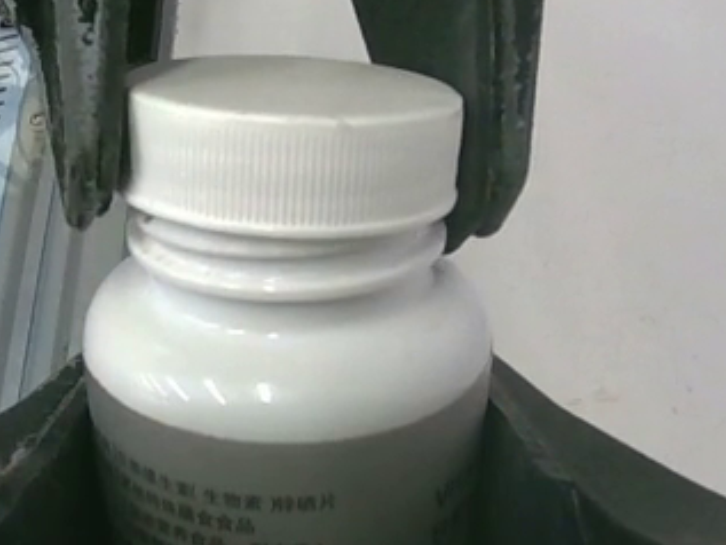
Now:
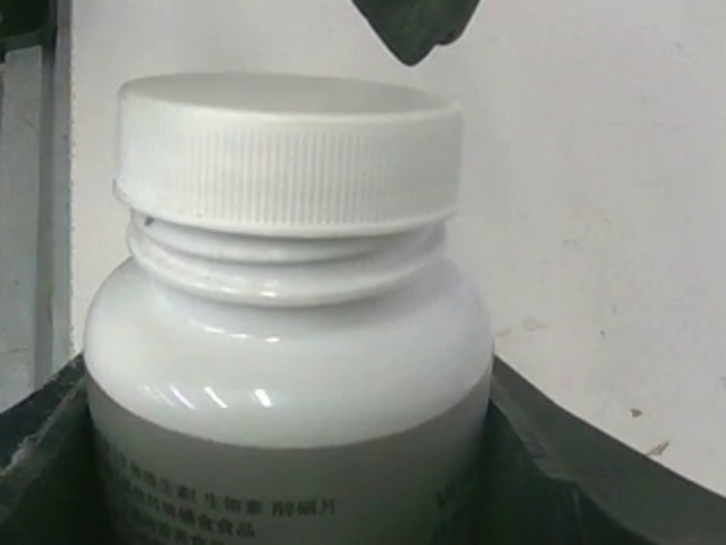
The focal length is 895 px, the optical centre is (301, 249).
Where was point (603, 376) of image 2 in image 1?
[674, 455]
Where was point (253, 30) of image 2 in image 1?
hidden
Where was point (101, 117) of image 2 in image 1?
hidden
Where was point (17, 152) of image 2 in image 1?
hidden
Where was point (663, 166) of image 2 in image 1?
out of view
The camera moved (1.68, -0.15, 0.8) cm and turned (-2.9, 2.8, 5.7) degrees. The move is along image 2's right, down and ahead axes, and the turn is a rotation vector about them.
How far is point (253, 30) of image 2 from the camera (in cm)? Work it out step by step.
Match in image 1: hidden, so can't triangulate
Depth ≈ 47.6 cm
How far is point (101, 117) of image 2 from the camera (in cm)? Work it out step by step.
Match in image 1: hidden, so can't triangulate
Depth ≈ 46.4 cm
